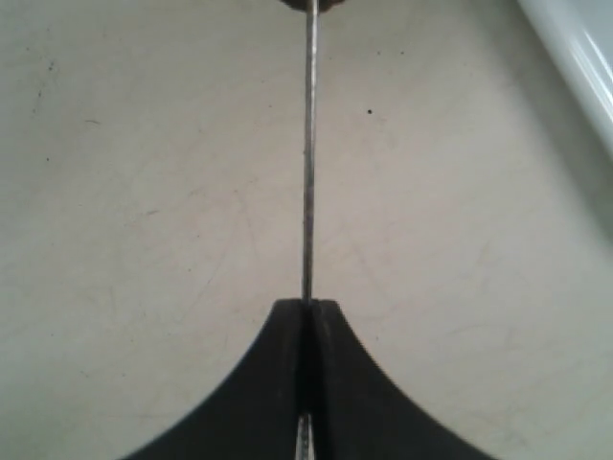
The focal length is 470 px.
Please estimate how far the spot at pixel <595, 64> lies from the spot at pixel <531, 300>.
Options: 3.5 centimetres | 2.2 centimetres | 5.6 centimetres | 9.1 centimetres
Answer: 9.1 centimetres
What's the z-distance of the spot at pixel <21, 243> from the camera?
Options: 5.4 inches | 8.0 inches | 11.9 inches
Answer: 8.0 inches
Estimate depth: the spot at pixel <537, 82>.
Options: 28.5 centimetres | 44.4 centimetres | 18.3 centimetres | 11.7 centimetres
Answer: 18.3 centimetres
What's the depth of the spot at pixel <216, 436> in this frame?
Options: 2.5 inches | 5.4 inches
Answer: 2.5 inches
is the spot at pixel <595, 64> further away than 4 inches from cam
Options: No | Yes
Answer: Yes
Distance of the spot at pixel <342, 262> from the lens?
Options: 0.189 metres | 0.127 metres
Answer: 0.189 metres
